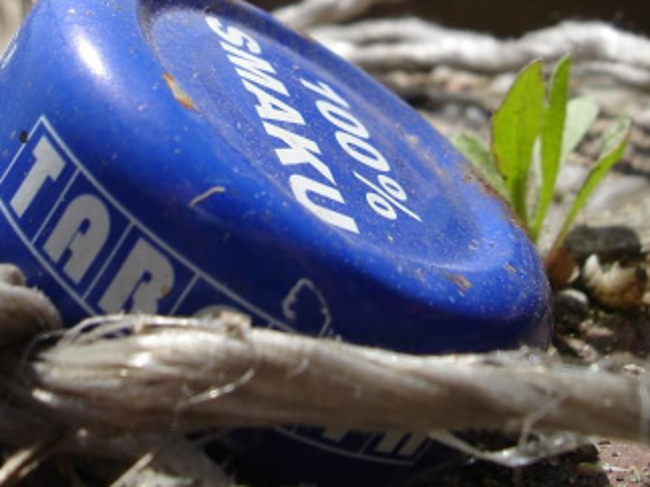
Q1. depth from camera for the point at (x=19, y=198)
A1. About 119 millimeters.

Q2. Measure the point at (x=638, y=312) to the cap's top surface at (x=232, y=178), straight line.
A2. About 46 millimeters.

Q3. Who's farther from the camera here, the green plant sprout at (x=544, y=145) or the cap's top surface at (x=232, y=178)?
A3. The green plant sprout.

